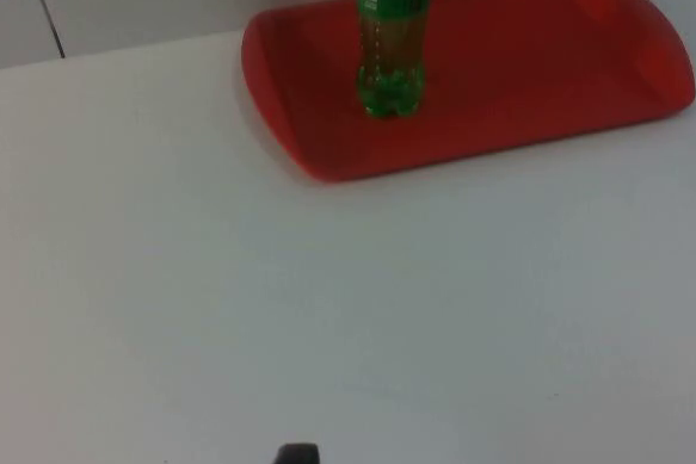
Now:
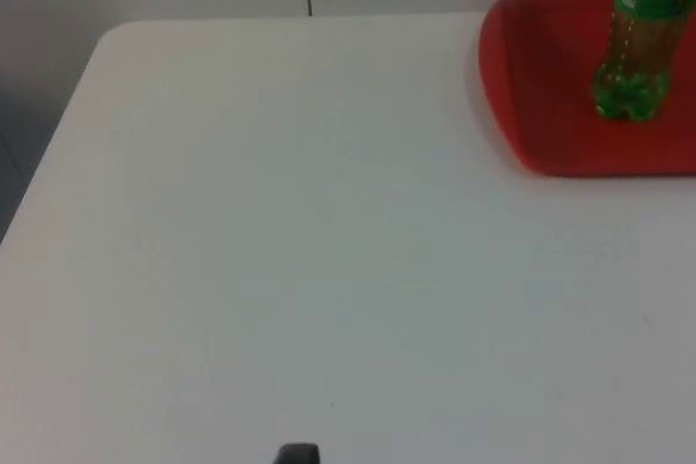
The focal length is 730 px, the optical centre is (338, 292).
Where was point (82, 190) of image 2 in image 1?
out of view
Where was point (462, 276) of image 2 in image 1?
[272, 296]
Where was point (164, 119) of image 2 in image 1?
out of view
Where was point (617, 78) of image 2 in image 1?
[377, 78]
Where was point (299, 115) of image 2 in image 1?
[69, 161]
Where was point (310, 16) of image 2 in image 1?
[64, 57]
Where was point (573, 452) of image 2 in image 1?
[409, 445]
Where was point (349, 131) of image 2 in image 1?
[127, 170]
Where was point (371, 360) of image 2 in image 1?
[197, 404]
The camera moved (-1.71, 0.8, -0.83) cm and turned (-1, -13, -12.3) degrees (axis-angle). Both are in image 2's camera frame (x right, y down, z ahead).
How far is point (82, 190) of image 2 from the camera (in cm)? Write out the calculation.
Match in image 1: out of view, so can't triangulate
Depth ≈ 59.7 cm
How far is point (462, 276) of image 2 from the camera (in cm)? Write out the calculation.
Match in image 1: (272, 296)
Lens distortion: small
Without the rotation = (272, 296) rotated by (1, 13, 12.3) degrees = (439, 287)
Disparity in x = 439 - 462 = -23 px
Pixels from centre = 439 - 338 = 101 px
Depth = (focal length × move right - pixels from centre × move ahead) / disparity = (730 × (-1.71) - 101 × (-0.83)) / (-23) = (-1248.3 - (-83.83)) / (-23) = -1164.47 / (-23) = 50.6 cm
